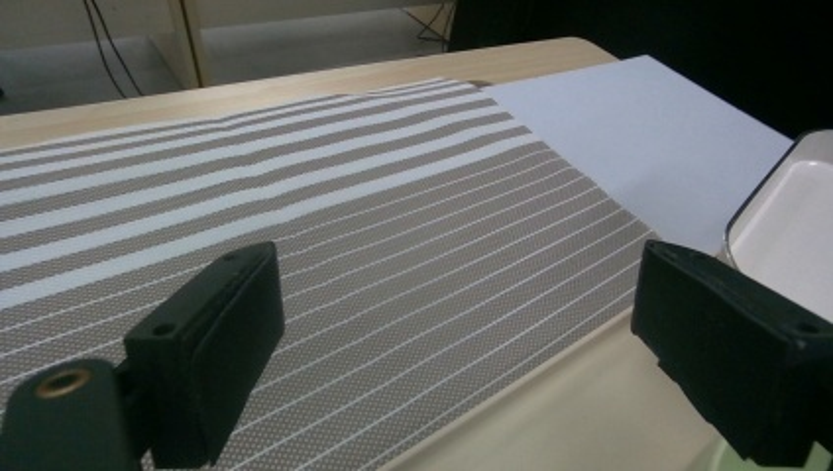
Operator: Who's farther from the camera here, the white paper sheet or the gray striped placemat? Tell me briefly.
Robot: It's the white paper sheet.
